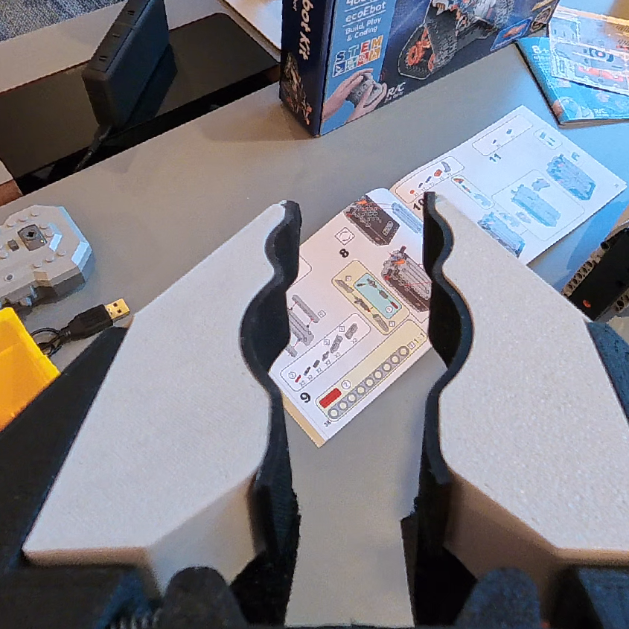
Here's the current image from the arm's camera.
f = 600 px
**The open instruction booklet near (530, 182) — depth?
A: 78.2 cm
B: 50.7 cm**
B: 50.7 cm

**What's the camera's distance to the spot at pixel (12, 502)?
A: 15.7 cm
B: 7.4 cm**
B: 7.4 cm

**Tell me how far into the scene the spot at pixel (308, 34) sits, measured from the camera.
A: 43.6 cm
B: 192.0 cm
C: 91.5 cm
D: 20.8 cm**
A: 43.6 cm

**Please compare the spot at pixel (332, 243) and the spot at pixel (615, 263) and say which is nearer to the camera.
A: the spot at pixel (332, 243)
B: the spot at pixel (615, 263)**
B: the spot at pixel (615, 263)

